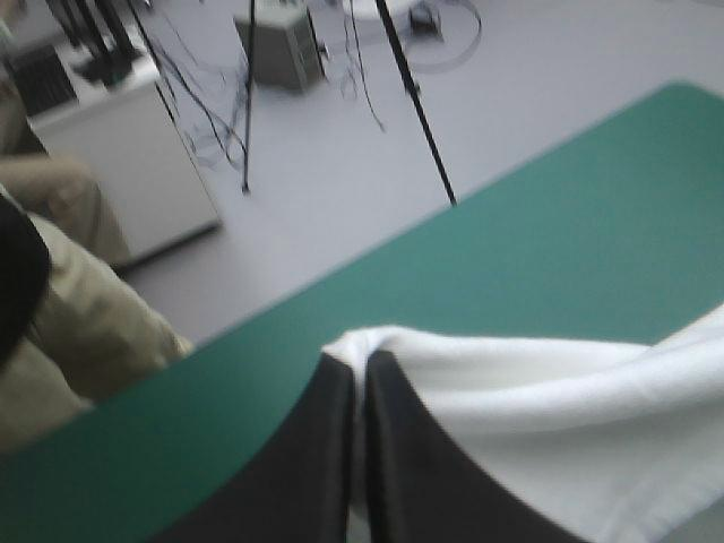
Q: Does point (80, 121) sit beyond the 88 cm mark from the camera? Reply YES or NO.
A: YES
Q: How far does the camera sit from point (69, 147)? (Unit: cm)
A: 175
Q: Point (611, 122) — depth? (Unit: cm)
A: 82
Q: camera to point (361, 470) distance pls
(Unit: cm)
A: 11
